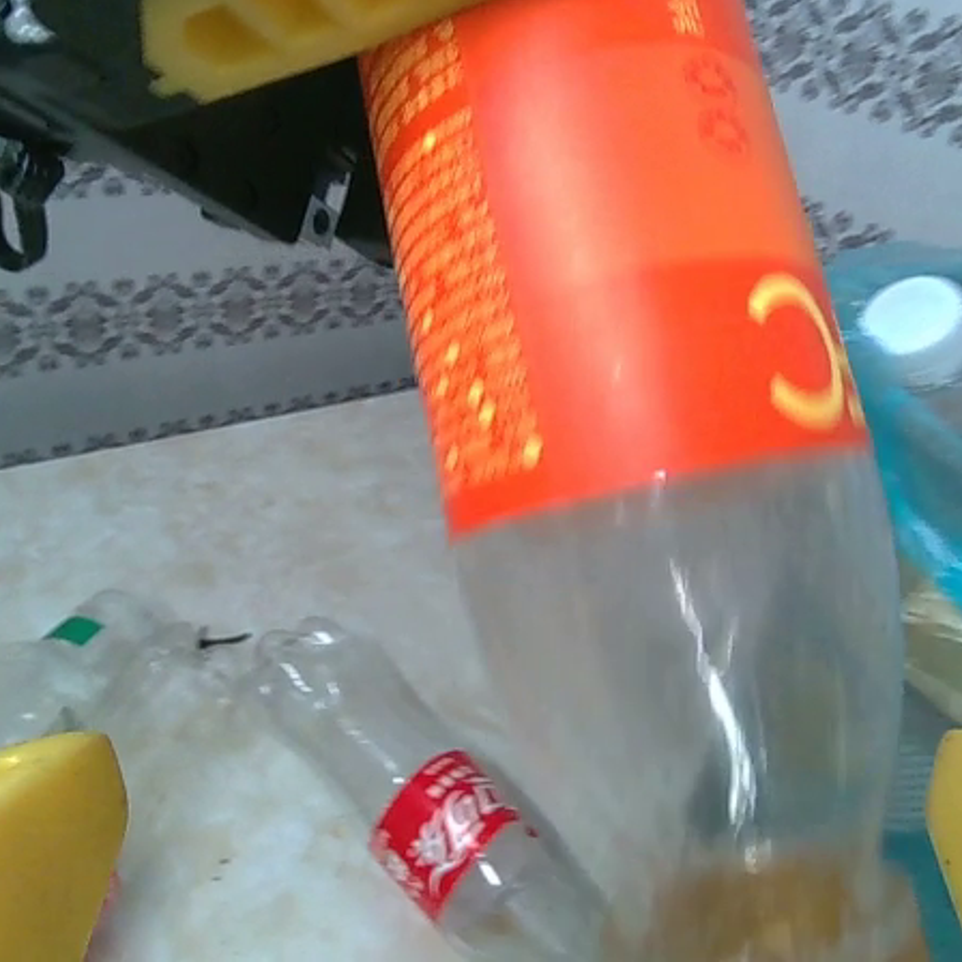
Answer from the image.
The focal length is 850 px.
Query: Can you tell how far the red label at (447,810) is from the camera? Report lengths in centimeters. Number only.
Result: 35.0
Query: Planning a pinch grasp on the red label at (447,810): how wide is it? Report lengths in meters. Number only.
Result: 0.056
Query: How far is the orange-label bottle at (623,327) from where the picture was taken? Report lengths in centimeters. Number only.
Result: 9.3
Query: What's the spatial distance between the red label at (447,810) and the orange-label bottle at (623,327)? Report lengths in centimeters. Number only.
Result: 30.7
